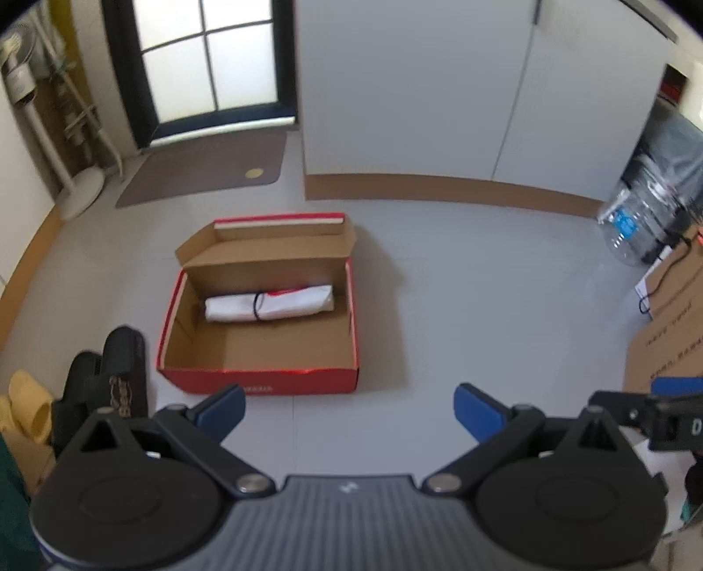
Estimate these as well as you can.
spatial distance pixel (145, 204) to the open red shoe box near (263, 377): 30.3 inches
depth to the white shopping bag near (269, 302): 22.7 inches
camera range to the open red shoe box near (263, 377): 17.8 inches
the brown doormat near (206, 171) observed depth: 36.3 inches
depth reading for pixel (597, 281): 27.6 inches
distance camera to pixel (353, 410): 20.4 inches
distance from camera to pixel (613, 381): 21.0 inches
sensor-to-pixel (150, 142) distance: 40.9 inches
